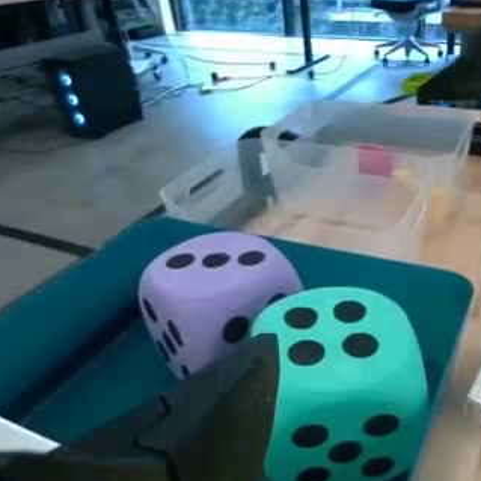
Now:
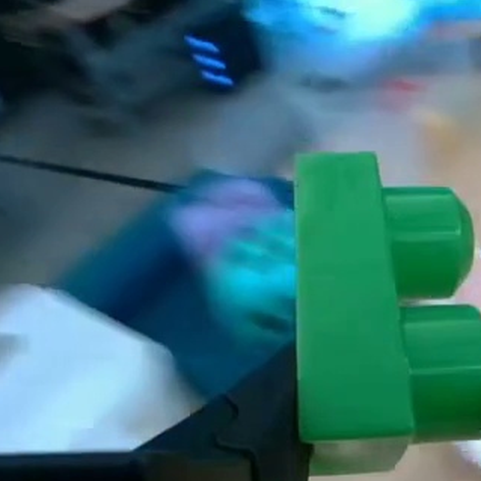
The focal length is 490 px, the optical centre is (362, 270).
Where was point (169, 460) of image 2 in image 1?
on the gripper
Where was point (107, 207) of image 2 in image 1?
out of view
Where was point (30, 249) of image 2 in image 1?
out of view
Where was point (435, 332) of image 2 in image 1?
moved
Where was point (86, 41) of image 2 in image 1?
out of view
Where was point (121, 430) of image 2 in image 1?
out of view
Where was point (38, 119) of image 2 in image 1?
out of view
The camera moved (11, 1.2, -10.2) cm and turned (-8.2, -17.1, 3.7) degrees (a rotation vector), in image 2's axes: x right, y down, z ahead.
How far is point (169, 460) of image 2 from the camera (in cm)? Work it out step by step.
In image 1: it moves with the camera, so can't triangulate
Depth by eye ≈ 3.9 cm
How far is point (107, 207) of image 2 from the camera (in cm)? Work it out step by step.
In image 1: out of view, so can't triangulate
Depth by eye ≈ 276.1 cm
